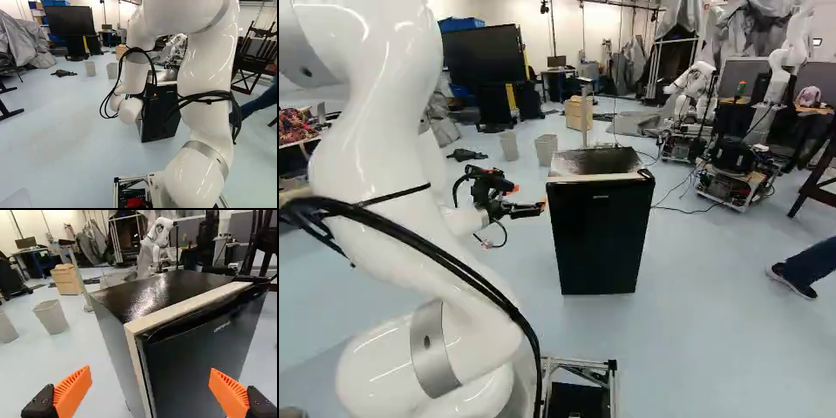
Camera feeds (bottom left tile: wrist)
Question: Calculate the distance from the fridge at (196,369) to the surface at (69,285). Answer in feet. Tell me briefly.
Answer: Looks like 12.0 ft.

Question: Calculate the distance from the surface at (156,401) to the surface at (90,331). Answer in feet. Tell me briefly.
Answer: Looks like 5.9 ft.

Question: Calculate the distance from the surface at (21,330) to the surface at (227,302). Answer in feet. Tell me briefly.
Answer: Looks like 9.2 ft.

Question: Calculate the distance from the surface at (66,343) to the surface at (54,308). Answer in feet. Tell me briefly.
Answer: Looks like 1.6 ft.

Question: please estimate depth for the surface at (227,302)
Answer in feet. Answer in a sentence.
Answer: I'd estimate 1.3 ft.

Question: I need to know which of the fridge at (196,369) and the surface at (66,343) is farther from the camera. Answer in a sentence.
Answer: The surface at (66,343) is the farther one.

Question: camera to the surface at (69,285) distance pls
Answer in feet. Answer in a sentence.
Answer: The camera is 11.7 ft from the surface at (69,285).

